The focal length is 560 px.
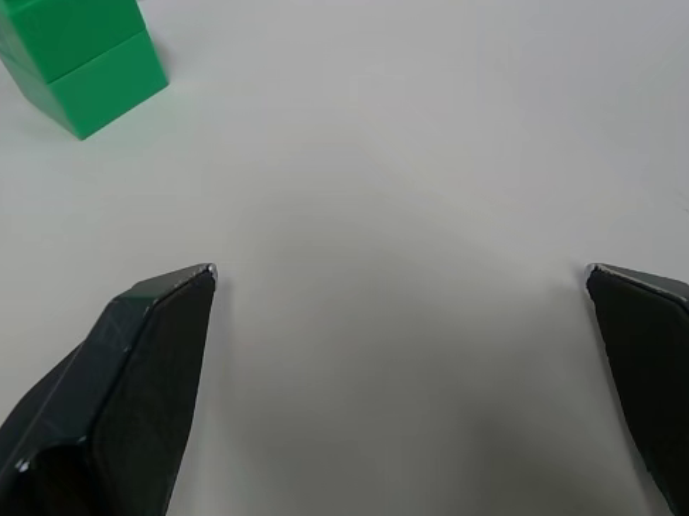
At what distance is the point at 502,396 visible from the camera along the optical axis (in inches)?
3.63

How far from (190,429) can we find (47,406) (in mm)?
29

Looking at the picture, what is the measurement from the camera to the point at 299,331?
0.340 feet

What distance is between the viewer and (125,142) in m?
0.147

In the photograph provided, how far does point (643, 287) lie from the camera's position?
8.4 centimetres

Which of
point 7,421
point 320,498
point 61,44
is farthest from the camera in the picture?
point 61,44

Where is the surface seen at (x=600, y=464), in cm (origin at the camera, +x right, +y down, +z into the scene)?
(3.9, 3.2, 8.4)

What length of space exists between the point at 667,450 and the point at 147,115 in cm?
14.2

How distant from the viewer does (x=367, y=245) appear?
11.5 cm

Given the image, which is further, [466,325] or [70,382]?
[466,325]

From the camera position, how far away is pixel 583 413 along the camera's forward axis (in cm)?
8.9

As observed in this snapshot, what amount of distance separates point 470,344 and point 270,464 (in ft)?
0.129

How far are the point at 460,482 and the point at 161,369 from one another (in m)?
0.047

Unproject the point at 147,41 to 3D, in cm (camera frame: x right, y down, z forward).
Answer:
(-5.4, -5.9, 15.3)

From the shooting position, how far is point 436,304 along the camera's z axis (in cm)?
10.4

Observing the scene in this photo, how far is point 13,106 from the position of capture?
169 mm

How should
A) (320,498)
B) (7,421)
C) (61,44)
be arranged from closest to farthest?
(7,421), (320,498), (61,44)

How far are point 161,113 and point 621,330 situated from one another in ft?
0.408

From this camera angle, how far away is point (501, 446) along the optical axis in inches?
3.44

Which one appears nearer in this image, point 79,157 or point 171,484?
point 171,484

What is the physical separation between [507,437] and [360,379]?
2.6 cm

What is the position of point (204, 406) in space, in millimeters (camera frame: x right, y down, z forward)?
(-24, 25, 95)

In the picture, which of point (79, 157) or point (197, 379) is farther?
point (79, 157)
